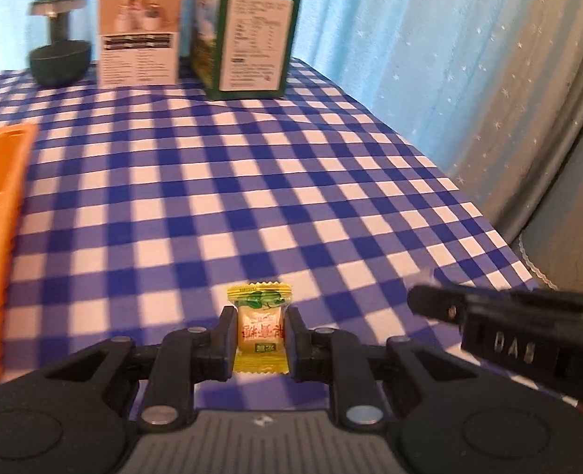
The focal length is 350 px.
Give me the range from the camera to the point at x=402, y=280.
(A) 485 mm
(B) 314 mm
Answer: B
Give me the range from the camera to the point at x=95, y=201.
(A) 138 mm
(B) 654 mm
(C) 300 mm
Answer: C
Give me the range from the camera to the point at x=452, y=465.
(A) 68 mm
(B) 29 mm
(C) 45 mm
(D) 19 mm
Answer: C
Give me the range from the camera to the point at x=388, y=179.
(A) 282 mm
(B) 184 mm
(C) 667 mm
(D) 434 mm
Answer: D
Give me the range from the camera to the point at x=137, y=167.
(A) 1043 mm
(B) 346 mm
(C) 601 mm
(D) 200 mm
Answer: B
